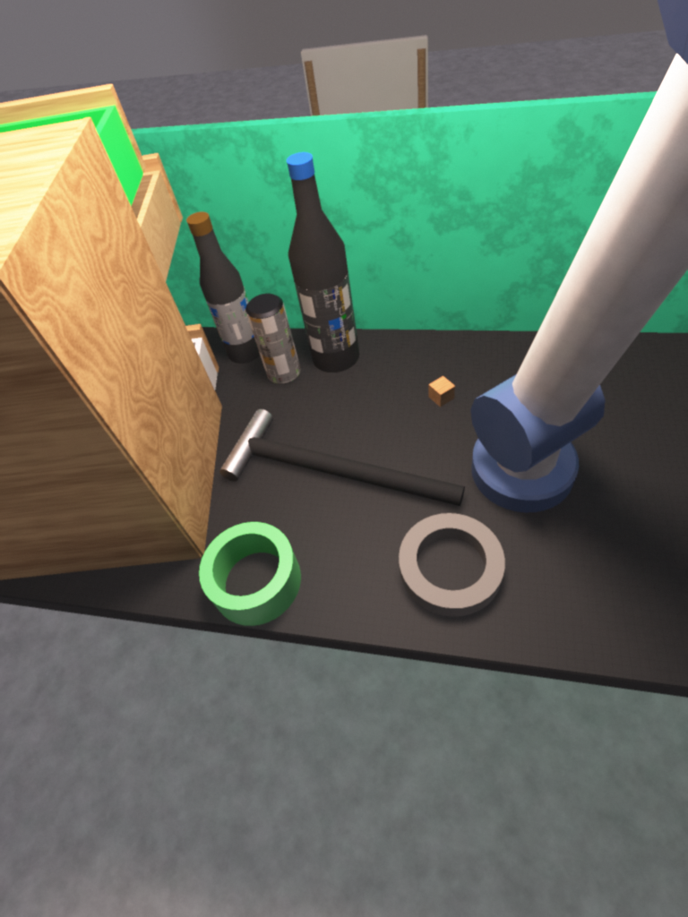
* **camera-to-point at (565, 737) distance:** 48.3 inches
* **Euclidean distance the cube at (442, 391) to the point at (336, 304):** 7.4 inches
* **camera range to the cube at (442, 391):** 29.0 inches
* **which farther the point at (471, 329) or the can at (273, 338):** the point at (471, 329)
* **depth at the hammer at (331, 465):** 27.1 inches
